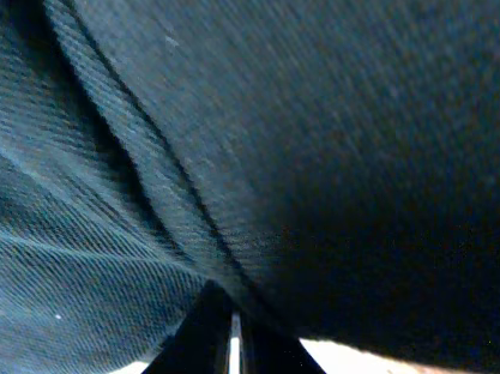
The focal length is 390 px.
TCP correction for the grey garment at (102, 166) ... 1.1 inches left; 1.4 inches up.
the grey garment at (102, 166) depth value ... 3.2 inches.
